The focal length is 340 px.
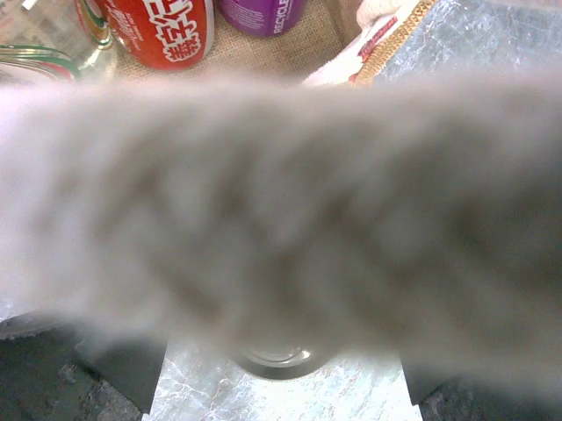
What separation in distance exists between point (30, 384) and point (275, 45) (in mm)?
237

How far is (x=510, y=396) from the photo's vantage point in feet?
0.217

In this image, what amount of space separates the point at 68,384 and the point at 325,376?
0.204m

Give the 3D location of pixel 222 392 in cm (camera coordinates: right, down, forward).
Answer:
(-4.4, 12.5, 23.3)

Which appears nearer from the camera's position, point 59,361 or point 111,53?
point 59,361

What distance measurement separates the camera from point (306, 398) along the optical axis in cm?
24.0

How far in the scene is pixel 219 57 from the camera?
0.237 m

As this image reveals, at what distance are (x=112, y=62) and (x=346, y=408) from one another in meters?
0.282

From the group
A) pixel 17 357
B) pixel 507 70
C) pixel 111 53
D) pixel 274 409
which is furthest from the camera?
pixel 507 70

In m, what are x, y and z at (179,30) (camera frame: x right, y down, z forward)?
(-0.057, -0.097, 0.183)

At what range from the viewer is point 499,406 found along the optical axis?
0.070 m

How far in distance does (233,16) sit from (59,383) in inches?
8.69

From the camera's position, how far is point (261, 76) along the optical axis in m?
0.240

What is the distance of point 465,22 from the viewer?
0.266m

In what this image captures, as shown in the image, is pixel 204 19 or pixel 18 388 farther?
pixel 204 19

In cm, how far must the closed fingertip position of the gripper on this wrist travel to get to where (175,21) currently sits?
13.1

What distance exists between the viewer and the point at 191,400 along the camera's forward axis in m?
0.230

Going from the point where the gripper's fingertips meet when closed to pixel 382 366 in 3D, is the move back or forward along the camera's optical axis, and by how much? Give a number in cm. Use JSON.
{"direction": "forward", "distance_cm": 9.8}

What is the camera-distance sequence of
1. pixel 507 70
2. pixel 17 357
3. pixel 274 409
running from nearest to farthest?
pixel 17 357, pixel 274 409, pixel 507 70

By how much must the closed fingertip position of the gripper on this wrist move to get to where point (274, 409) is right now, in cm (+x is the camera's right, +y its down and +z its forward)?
(-0.6, 12.0, 8.8)

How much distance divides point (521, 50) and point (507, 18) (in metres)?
0.027

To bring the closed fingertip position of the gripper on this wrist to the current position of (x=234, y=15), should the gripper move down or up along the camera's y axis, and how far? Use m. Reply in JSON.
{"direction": "up", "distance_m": 0.144}

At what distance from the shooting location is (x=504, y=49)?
0.270 meters

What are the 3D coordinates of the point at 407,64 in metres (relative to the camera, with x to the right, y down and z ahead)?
(0.092, -0.110, 0.258)

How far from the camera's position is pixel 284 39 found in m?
0.243

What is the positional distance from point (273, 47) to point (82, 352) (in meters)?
0.225
